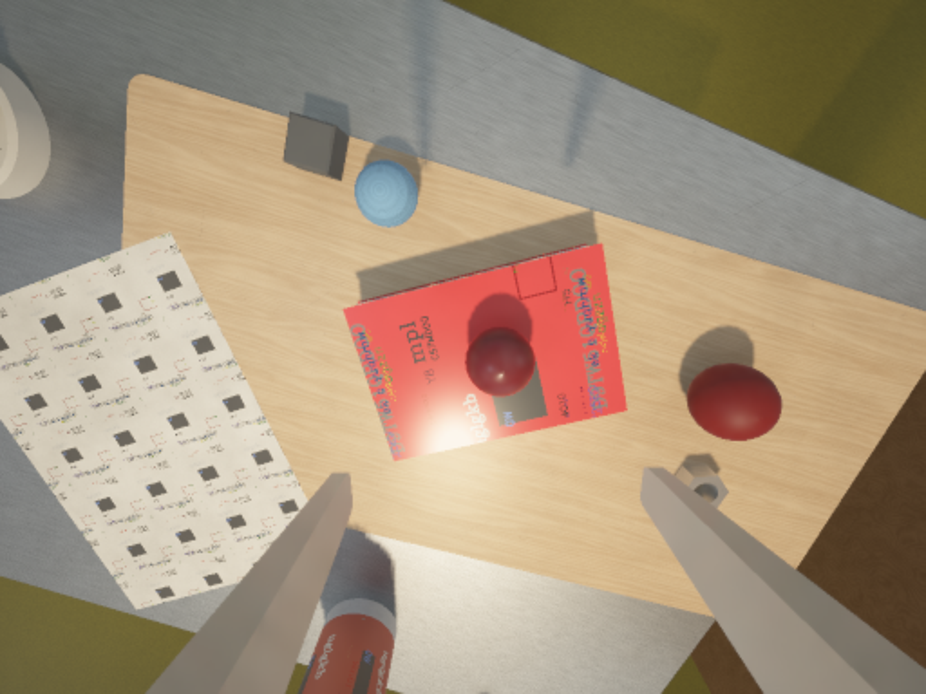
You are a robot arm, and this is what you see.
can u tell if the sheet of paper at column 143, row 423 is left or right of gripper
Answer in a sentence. The lateral correction needed for the sheet of paper at column 143, row 423 is to the left.
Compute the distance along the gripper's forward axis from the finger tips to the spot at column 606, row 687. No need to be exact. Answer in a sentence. The along-axis distance from the fingertips to the spot at column 606, row 687 works out to 185 millimetres.
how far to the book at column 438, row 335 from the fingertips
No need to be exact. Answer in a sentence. Distance from the claw tips to the book at column 438, row 335 is estimated at 149 millimetres.
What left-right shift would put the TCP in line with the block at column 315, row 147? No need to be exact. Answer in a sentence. The TCP must translate sideways to align with the block at column 315, row 147, by 97 millimetres left.
